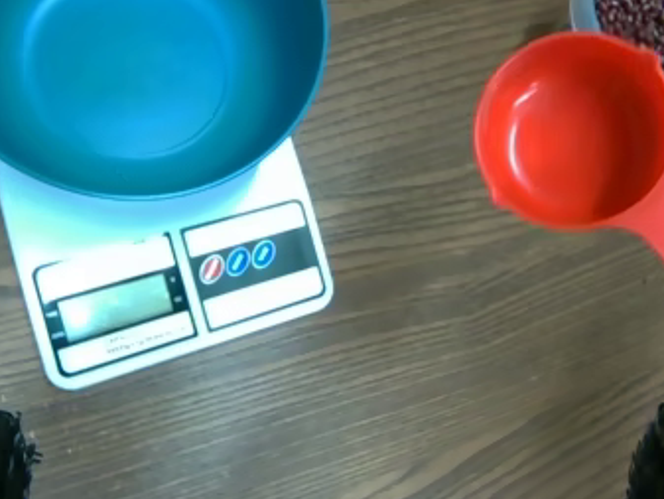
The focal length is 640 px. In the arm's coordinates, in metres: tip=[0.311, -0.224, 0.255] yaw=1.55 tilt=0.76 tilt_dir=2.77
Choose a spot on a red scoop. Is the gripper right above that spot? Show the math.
Red scoop: pixel (578, 121)
Going straight down, the gripper lands at: (183, 400)
Gap right in the picture ≈ 0.113 m
Gap up in the picture ≈ 0.099 m
Picture right, in the arm's axes = (cos(yaw), sin(yaw)) = (cos(1.55), sin(1.55)) = (0.021, 1.000)
Picture up, in the arm's axes = (-sin(yaw), cos(yaw)) = (-1.000, 0.021)
Move = gap right · picture right + gap up · picture up = 0.113 · (0.021, 1.000) + 0.099 · (-1.000, 0.021) = (-0.097, 0.115) m
Goal = tip + move = (0.311, -0.224) + (-0.097, 0.115) = (0.214, -0.109) m
Distance to move = √((-0.097)² + 0.115²) = 0.150 m
Lined up (within 0.02 m)? 0.150 ≥ 0.02, so no
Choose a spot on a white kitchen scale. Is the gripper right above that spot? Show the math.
White kitchen scale: pixel (156, 279)
Going straight down, the gripper lands at: (183, 400)
Gap right in the picture ≈ -0.019 m
Gap up in the picture ≈ 0.060 m
Picture right, in the arm's axes = (cos(yaw), sin(yaw)) = (cos(1.55), sin(1.55)) = (0.021, 1.000)
Picture up, in the arm's axes = (-sin(yaw), cos(yaw)) = (-1.000, 0.021)
Move = gap right · picture right + gap up · picture up = -0.019 · (0.021, 1.000) + 0.060 · (-1.000, 0.021) = (-0.060, -0.018) m
Goal = tip + move = (0.311, -0.224) + (-0.060, -0.018) = (0.251, -0.242) m
Distance to move = √((-0.060)² + (-0.018)²) = 0.063 m
Lined up (within 0.02 m)? 0.063 ≥ 0.02, so no
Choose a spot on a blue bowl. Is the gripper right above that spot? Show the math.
Blue bowl: pixel (123, 26)
Going straight down, the gripper lands at: (183, 400)
Gap right in the picture ≈ -0.047 m
Gap up in the picture ≈ 0.187 m
Picture right, in the arm's axes = (cos(yaw), sin(yaw)) = (cos(1.55), sin(1.55)) = (0.021, 1.000)
Picture up, in the arm's axes = (-sin(yaw), cos(yaw)) = (-1.000, 0.021)
Move = gap right · picture right + gap up · picture up = -0.047 · (0.021, 1.000) + 0.187 · (-1.000, 0.021) = (-0.188, -0.043) m
Goal = tip + move = (0.311, -0.224) + (-0.188, -0.043) = (0.123, -0.267) m
Distance to move = √((-0.188)² + (-0.043)²) = 0.193 m
Lined up (within 0.02 m)? 0.193 ≥ 0.02, so no
